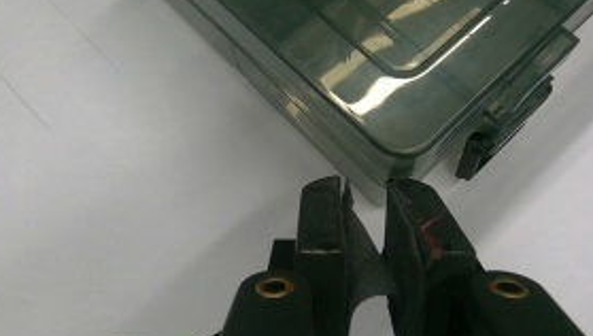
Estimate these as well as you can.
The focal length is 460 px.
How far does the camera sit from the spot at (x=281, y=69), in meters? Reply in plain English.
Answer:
From the viewpoint of this photo, the spot at (x=281, y=69) is 0.106 m away.
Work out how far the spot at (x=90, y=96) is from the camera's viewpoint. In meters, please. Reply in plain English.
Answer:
Seen from the camera, the spot at (x=90, y=96) lies at a depth of 0.156 m.
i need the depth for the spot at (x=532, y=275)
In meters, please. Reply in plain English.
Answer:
In camera coordinates, the spot at (x=532, y=275) has a depth of 0.129 m.
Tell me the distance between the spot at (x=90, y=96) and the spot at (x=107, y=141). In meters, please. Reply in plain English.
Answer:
Measured point to point, the spot at (x=90, y=96) and the spot at (x=107, y=141) are 0.018 m apart.
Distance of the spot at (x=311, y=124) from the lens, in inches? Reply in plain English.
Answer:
The estimated depth of the spot at (x=311, y=124) from the camera is 4.8 in.
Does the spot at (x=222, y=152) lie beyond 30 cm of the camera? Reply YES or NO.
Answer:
NO
